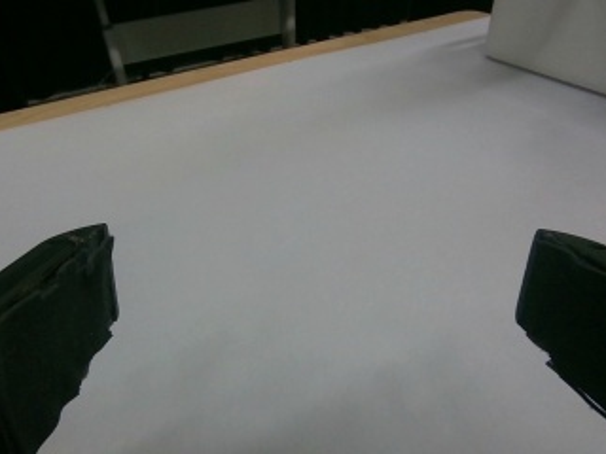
What's the range from the camera to pixel (464, 52), in millimetres? Use a full sentence. The distance from the camera to pixel (464, 52) comes out to 467 millimetres.
From the camera's viewpoint, is pixel (428, 103) closer in than pixel (228, 33)? Yes.
Estimate how far from the lens pixel (80, 89) is. Use millimetres. Use a full sentence. The photo places pixel (80, 89) at a depth of 1863 millimetres.
Need the farther of pixel (427, 229) and pixel (194, 292) from the camera. Use a full sentence. As for pixel (427, 229) and pixel (194, 292), the farther away is pixel (427, 229).
How far away does pixel (42, 163) sit from the point where this was shot, in millimetres? Use a full sentence. Along the camera's viewing axis, pixel (42, 163) is 298 millimetres out.
How far are pixel (194, 292) and pixel (427, 229) from each other, in millimetres? Use a full sentence. The distance separating pixel (194, 292) and pixel (427, 229) is roughly 134 millimetres.
Determine the distance from pixel (228, 33) to pixel (80, 89). Use millimetres. Use a full sentence. In the real scene, pixel (228, 33) and pixel (80, 89) are separated by 765 millimetres, point to point.
